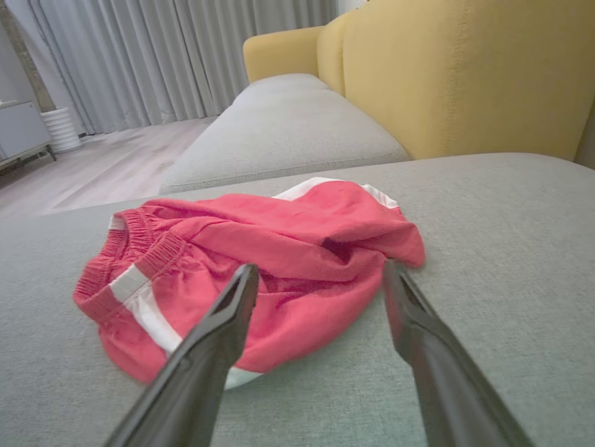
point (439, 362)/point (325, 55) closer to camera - Point (439, 362)
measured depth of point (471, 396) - 5.6 centimetres
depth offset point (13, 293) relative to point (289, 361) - 10.3 centimetres
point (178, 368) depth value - 6.8 centimetres
